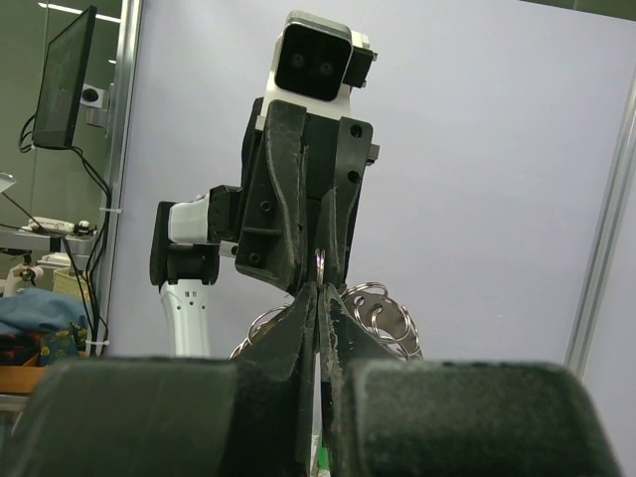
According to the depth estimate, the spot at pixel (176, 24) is 0.727 m from the camera.
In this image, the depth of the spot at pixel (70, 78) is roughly 0.604 m.
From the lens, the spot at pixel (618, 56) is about 0.808 m away.
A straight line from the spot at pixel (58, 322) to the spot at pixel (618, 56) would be 1.359 m long.
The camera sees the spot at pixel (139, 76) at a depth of 0.731 m.
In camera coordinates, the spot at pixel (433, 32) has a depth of 0.768 m.
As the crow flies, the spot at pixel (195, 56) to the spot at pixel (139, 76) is 0.112 m.
